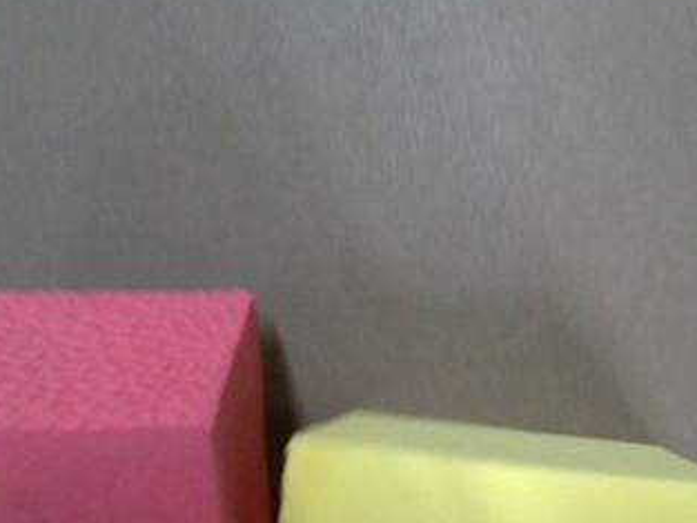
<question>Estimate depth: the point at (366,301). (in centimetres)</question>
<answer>17.6</answer>
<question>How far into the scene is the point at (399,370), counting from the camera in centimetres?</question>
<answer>17.4</answer>
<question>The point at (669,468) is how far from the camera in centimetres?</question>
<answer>12.6</answer>
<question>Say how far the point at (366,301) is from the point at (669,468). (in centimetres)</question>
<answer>7.2</answer>
